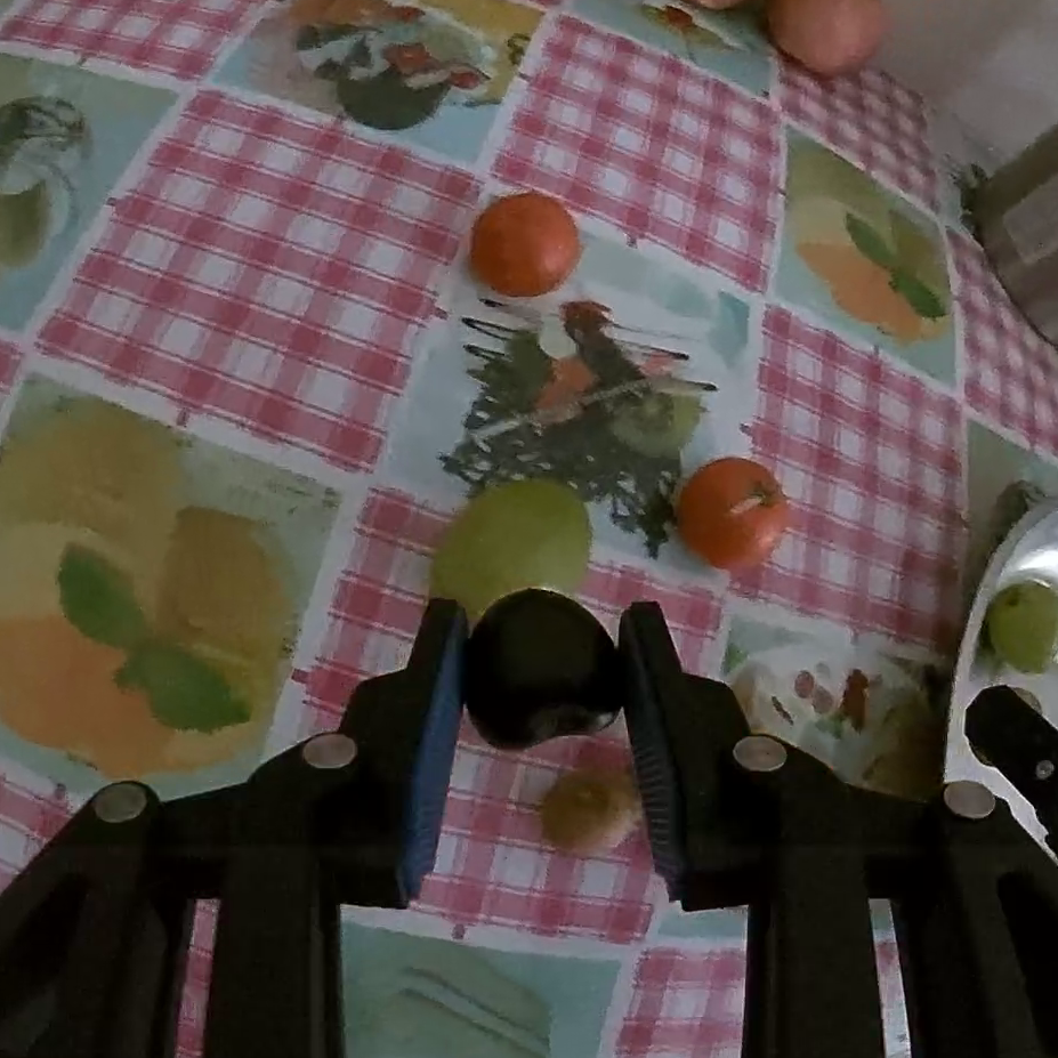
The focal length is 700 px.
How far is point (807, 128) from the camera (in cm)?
32.4
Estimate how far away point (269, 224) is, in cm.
22.1
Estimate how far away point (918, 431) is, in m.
0.281
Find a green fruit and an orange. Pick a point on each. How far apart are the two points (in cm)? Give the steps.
Green fruit: pixel (519, 535), depth ~ 18.0 cm
Orange: pixel (525, 241), depth ~ 21.7 cm
Gap in the image plane ~ 8.7 cm
Depth gap = 21.7 - 18.0 = 3.7 cm
Distance = sqrt(gap in the image plane**2 + depth gap**2) = sqrt(8.7**2 + 3.7**2) = 9.5 cm
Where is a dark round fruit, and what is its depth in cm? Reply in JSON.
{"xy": [544, 675], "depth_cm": 10.3}
